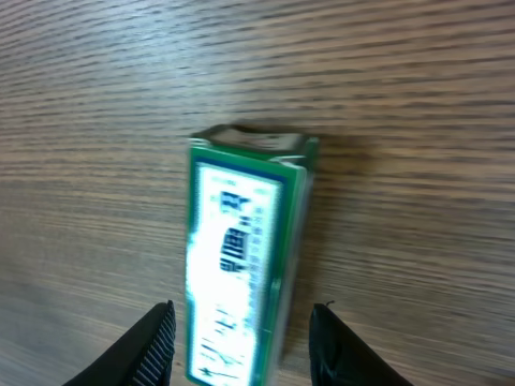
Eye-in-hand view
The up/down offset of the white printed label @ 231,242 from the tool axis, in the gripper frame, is 18 mm up.
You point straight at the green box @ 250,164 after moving 2 mm right and 41 mm up.
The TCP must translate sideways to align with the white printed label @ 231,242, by 3 mm left.
